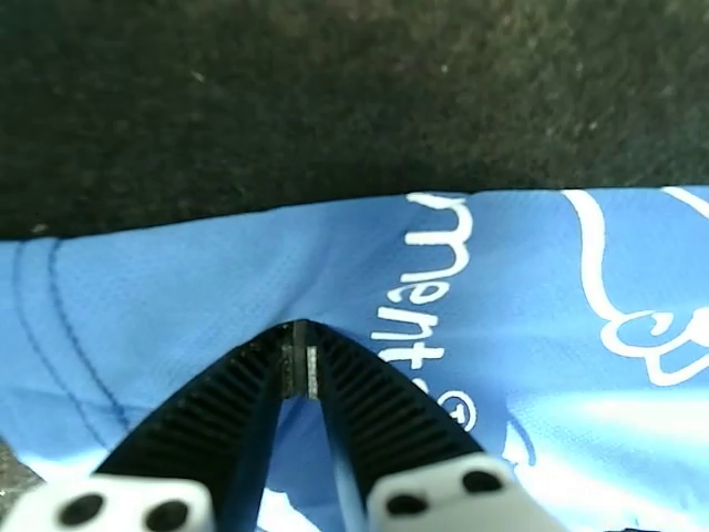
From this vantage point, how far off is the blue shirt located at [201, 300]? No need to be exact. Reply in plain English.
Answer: 12 centimeters.
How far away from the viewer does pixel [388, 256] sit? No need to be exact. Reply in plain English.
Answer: Approximately 12 centimeters.
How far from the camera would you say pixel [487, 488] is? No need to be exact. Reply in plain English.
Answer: The depth is 8 centimeters.
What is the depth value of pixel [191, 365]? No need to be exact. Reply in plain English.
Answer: It's roughly 12 centimeters from the lens.
